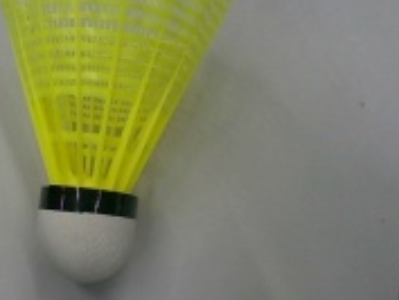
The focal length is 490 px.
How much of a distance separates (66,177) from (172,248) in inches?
1.58

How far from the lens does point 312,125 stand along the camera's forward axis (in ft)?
0.53

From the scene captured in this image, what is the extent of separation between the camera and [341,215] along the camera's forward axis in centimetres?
15.1

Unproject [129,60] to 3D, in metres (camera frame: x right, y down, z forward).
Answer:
(-0.017, -0.022, 0.118)

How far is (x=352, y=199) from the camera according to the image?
0.15m

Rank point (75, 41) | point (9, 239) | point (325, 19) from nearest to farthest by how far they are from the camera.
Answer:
point (75, 41) < point (9, 239) < point (325, 19)

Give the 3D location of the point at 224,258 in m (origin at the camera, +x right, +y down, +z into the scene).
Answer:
(0.007, 0.031, 0.142)

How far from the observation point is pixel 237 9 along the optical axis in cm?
18.0

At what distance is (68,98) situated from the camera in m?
0.12

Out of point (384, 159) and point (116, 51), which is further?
point (384, 159)

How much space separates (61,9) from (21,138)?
53 millimetres

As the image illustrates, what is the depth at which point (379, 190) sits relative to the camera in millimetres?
155

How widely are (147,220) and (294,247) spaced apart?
0.04m

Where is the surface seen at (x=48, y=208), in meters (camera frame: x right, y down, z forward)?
(-0.038, 0.015, 0.118)

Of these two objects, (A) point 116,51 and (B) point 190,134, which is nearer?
(A) point 116,51

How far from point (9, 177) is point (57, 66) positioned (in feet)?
0.15

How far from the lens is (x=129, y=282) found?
136 mm

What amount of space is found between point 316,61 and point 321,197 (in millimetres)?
48

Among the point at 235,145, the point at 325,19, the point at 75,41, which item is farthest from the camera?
the point at 325,19

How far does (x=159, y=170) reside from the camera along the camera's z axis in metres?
0.15

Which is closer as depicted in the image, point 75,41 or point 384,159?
point 75,41

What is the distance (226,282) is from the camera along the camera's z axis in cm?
13.9

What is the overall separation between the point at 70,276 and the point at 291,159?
7.6 centimetres
